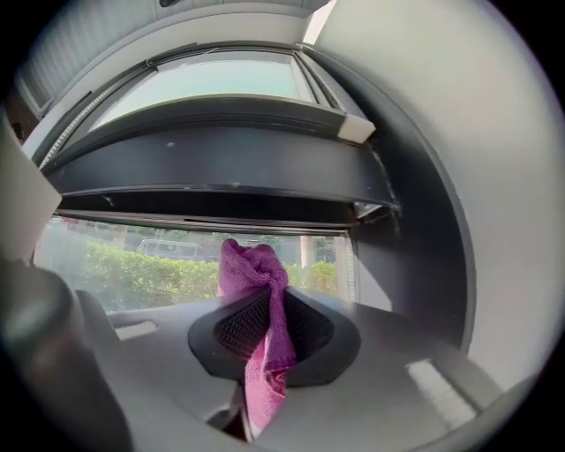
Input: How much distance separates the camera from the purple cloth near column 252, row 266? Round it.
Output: Somewhere near 10 centimeters.
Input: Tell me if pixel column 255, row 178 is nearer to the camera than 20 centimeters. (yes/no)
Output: yes
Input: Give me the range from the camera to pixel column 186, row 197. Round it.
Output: I'd say 12 centimeters.
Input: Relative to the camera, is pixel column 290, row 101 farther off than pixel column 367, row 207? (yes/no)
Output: no
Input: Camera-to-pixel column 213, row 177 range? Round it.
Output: 8 centimeters.
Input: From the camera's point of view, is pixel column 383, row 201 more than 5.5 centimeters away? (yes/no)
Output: yes
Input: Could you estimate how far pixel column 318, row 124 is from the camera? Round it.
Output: Approximately 11 centimeters.
